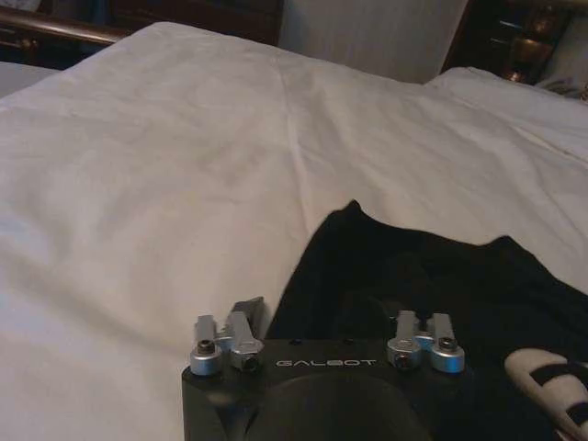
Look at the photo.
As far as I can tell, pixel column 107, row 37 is 120cm from the camera.
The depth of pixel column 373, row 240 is 28cm.
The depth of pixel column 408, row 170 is 49cm.
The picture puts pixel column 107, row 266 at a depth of 23cm.
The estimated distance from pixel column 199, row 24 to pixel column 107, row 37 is 144cm.
